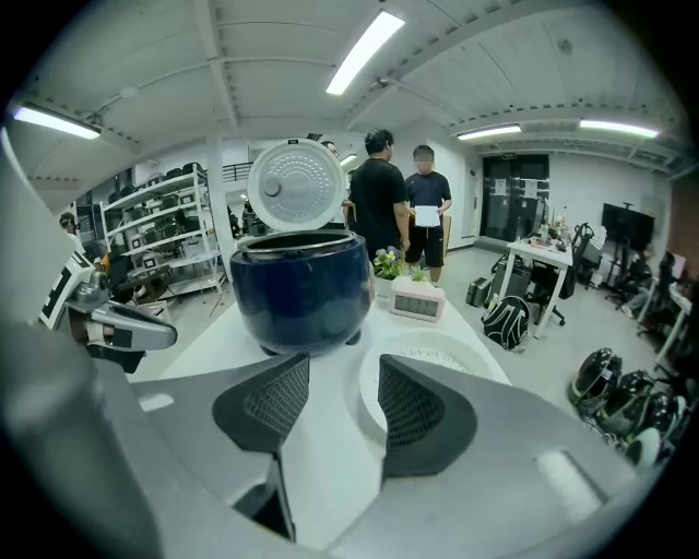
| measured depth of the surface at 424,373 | 7.5 cm |
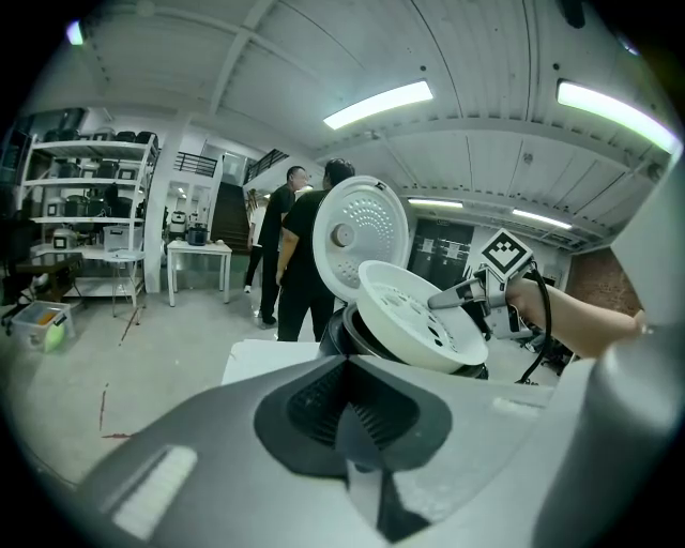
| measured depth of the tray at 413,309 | 25.5 cm |
